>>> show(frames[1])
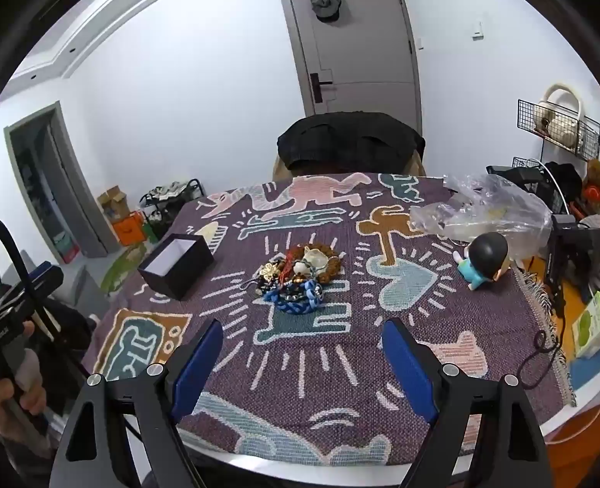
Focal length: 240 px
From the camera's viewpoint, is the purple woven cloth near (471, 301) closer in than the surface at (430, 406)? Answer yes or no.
No

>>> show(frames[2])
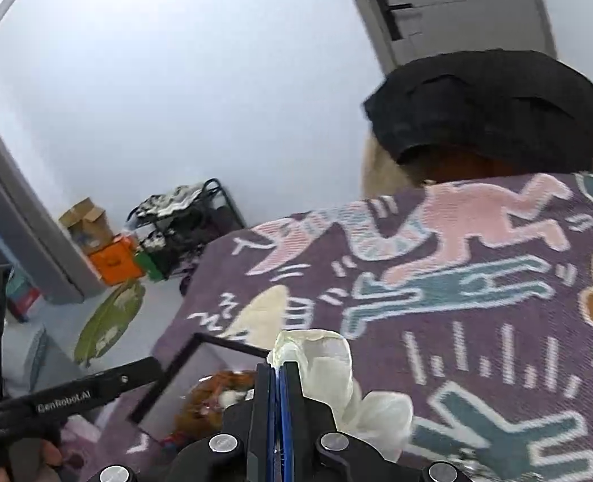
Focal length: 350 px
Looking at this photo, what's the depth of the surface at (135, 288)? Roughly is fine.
Depth: 232 cm.

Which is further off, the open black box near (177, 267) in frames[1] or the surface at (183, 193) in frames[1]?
Probably the surface at (183, 193) in frames[1].

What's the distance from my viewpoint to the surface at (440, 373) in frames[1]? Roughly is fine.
6 cm or so.

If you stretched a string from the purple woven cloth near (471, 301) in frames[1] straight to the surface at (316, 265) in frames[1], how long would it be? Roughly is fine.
It comes to 25 cm.

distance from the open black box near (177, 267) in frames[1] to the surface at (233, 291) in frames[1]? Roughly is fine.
Somewhere around 11 cm.

